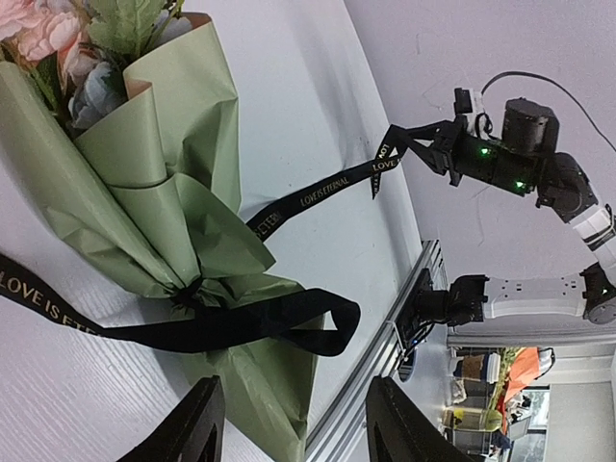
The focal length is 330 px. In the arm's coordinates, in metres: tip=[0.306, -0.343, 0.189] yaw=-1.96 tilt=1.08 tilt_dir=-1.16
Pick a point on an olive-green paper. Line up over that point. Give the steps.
Olive-green paper: pixel (141, 197)
Going straight down, the gripper lands at: (114, 336)
Error right in the image ≈ -0.009 m (as if seen from straight overhead; perspective puts the point's pixel right of the landing spot)
Error up in the image ≈ 0.084 m
Image right, in the arm's axes = (cos(yaw), sin(yaw)) = (cos(-1.96), sin(-1.96)) = (-0.379, -0.925)
Image up, in the arm's axes = (-sin(yaw), cos(yaw)) = (0.925, -0.379)
Move = error right · image right + error up · image up = -0.009 · (-0.379, -0.925) + 0.084 · (0.925, -0.379) = (0.081, -0.024) m
New position = tip + move = (0.306, -0.343) + (0.081, -0.024) = (0.387, -0.367) m
Length of the move = √(0.081² + (-0.024)²) = 0.084 m
Lined up to begin with (within 0.02 m)? 0.084 ≥ 0.02, so no
